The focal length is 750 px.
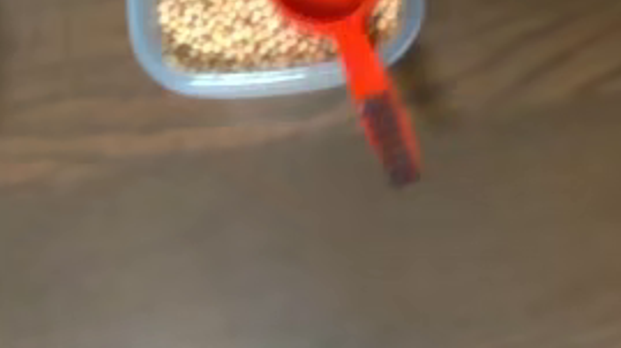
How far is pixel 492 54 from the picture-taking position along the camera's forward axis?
0.46m

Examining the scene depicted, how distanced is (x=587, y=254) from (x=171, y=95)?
0.27 metres

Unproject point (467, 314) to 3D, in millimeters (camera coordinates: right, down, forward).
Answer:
(90, 81, 439)

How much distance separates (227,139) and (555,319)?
0.724 ft

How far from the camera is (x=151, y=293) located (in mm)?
457

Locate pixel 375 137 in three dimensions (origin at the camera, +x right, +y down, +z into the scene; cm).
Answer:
(3.3, -1.9, 38.2)

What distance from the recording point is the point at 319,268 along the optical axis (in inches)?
17.74

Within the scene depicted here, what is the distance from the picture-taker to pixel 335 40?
1.283 feet

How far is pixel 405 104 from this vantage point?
461mm

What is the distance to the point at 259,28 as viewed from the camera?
1.397ft

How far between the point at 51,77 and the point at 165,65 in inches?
4.76

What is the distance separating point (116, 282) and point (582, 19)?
329 mm

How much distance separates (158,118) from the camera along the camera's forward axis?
1.549 ft

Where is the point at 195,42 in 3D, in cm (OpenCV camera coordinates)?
(-6.6, -7.6, 42.5)

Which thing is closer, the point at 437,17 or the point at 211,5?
the point at 211,5

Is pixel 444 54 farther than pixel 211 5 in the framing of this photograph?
Yes

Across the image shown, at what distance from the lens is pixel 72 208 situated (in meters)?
0.47

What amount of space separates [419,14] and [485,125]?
0.09 meters

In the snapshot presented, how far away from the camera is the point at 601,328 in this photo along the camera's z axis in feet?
1.42

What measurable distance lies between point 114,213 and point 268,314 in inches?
4.52
